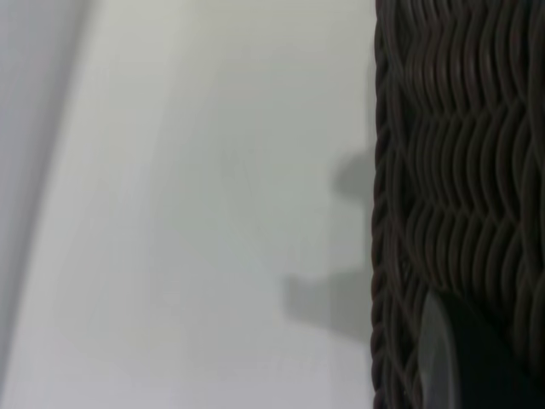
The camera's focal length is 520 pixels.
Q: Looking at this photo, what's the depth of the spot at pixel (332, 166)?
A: 29.7 centimetres
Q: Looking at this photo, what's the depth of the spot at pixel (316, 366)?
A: 30.4 centimetres
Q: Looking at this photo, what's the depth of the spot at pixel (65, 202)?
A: 34.3 centimetres
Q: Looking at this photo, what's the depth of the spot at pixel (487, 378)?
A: 9.0 centimetres
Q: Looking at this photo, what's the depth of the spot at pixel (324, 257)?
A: 30.1 centimetres
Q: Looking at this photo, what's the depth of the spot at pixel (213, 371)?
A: 32.0 centimetres
